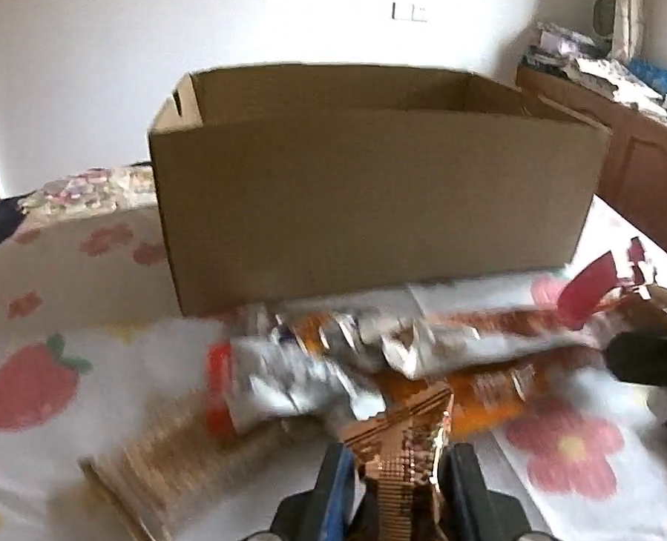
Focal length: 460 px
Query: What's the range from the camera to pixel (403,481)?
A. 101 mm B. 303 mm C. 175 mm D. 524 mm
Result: A. 101 mm
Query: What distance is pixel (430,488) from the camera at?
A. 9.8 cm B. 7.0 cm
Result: A. 9.8 cm
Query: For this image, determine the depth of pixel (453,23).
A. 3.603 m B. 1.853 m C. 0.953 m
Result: B. 1.853 m
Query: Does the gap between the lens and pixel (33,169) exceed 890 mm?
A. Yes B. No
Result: A. Yes
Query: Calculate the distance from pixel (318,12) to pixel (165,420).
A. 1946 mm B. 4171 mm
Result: A. 1946 mm
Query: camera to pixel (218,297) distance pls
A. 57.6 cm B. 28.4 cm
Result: B. 28.4 cm
